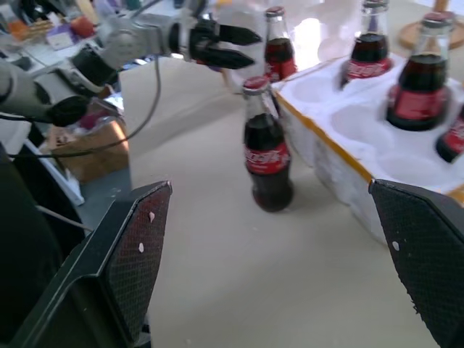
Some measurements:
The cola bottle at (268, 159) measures 4.4 centimetres across.
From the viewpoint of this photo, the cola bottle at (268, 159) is 31.0 centimetres away.
